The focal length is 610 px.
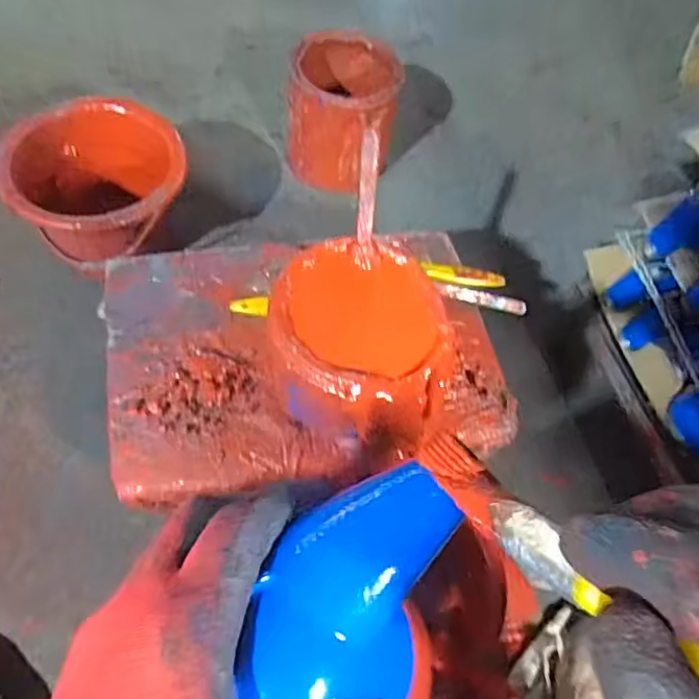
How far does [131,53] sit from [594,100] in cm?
90.4

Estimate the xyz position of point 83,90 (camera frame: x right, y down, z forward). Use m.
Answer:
(-0.474, -0.463, 1.084)

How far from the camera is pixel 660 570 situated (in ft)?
0.435

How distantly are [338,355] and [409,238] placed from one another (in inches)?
11.75

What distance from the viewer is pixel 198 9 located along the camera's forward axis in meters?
1.220

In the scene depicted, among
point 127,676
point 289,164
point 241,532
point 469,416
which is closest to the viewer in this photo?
point 127,676

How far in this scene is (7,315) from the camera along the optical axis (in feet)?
2.744

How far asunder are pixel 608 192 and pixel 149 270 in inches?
30.84

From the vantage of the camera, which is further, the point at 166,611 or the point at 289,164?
the point at 289,164

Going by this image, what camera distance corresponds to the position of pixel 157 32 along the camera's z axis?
1186 mm

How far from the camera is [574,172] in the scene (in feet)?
3.538

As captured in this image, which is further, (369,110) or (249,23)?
(249,23)

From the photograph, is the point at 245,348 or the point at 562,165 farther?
the point at 562,165

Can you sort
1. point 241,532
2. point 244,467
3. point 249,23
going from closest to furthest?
point 241,532
point 244,467
point 249,23

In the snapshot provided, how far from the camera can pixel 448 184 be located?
3.410 ft

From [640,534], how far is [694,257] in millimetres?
573

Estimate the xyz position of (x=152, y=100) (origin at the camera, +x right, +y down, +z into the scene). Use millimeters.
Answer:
(-352, -446, 1087)

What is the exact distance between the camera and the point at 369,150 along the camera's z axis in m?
0.495

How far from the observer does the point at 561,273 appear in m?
0.935

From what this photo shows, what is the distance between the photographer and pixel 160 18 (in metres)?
1.207

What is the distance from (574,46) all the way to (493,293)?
2.767ft

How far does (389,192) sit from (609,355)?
18.21 inches

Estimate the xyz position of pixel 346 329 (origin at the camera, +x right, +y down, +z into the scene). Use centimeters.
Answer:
(-0.2, -1.6, 48.9)
